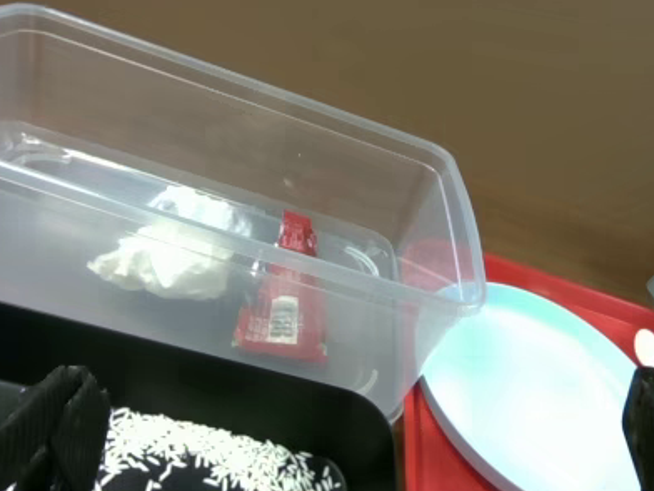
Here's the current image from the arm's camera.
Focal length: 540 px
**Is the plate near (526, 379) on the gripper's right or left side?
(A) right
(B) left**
(A)

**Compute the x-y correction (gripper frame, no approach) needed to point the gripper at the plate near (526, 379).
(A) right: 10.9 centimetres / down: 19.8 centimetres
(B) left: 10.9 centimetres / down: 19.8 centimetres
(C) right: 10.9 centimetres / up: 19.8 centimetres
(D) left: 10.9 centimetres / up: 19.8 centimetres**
(A)

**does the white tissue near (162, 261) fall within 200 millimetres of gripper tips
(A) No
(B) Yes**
(B)

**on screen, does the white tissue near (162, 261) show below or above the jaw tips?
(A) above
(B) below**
(A)

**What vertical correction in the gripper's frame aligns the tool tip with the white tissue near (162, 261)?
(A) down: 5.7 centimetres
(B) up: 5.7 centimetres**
(A)

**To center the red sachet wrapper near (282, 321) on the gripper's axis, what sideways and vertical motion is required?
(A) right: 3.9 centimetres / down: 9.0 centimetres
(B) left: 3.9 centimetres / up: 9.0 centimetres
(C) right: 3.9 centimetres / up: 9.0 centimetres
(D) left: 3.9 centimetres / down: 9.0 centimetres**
(D)

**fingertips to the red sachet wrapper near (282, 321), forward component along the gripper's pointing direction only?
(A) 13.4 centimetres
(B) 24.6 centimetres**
(A)

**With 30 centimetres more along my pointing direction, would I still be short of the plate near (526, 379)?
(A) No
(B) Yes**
(A)

